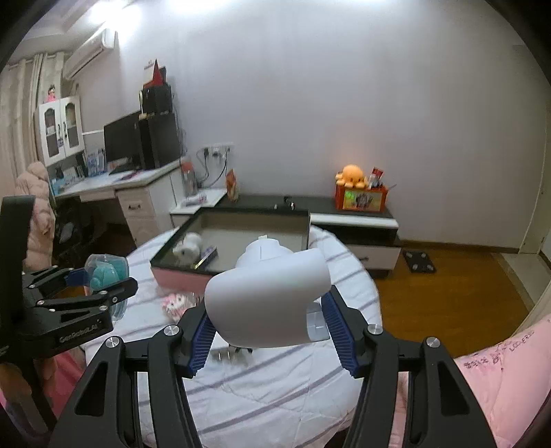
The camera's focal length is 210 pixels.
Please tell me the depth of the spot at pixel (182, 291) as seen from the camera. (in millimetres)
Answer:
360 millimetres
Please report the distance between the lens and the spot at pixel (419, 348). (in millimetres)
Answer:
61 millimetres
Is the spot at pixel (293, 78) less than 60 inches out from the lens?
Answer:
Yes
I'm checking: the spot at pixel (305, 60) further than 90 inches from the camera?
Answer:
No
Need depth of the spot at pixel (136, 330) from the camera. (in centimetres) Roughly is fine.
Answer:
27 centimetres
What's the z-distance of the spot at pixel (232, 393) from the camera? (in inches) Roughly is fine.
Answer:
8 inches
